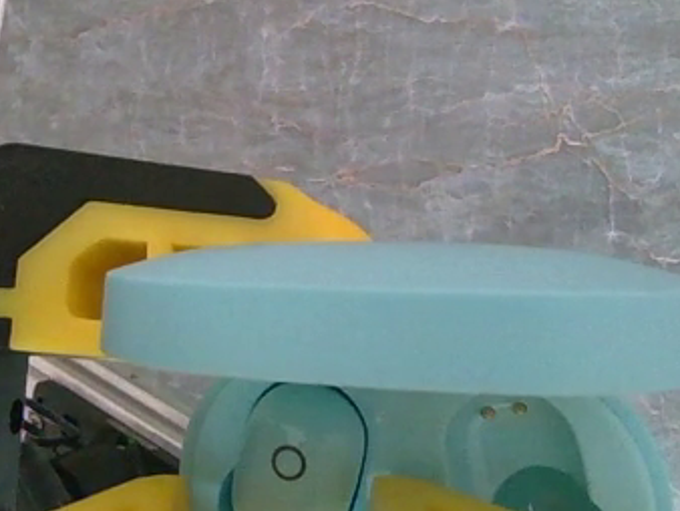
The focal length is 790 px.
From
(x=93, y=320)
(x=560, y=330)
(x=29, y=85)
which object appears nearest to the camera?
(x=560, y=330)

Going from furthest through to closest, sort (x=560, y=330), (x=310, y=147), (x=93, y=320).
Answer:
(x=310, y=147), (x=93, y=320), (x=560, y=330)

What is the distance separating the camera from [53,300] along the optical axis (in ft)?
0.313

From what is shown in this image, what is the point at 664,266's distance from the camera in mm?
393

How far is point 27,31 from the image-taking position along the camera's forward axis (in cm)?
58.4

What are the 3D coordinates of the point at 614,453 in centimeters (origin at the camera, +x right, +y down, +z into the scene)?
(3.1, 2.2, 9.2)

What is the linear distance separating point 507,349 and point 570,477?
0.136 feet

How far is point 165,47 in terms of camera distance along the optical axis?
1.712ft

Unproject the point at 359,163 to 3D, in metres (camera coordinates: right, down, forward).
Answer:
(0.011, -0.054, 0.462)

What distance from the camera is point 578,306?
2.45 inches

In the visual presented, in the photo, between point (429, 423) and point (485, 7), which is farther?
point (485, 7)

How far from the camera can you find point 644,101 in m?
0.387

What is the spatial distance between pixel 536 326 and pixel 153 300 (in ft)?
0.106

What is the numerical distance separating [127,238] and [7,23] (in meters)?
0.578

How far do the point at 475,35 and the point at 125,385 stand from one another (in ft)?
1.128

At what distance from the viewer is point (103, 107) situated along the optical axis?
0.553 meters

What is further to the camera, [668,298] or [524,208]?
[524,208]

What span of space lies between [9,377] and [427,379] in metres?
0.104

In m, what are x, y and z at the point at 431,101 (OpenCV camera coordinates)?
(0.050, -0.086, 0.438)

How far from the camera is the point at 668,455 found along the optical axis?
0.398 m

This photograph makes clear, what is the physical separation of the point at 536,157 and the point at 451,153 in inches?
1.81

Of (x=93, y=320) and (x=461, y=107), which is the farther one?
(x=461, y=107)

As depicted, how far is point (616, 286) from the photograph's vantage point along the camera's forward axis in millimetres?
66
